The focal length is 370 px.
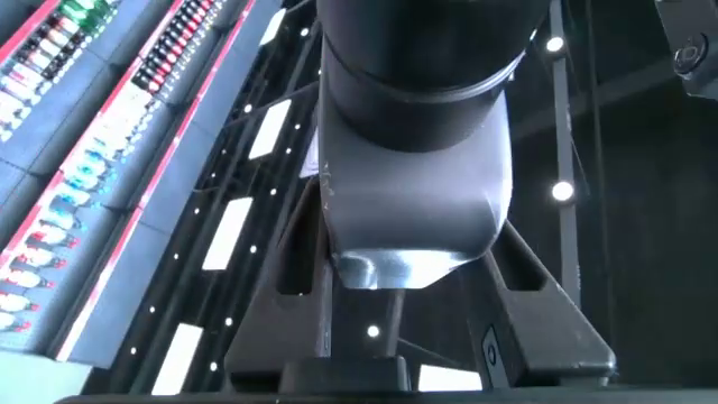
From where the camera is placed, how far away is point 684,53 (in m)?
0.194
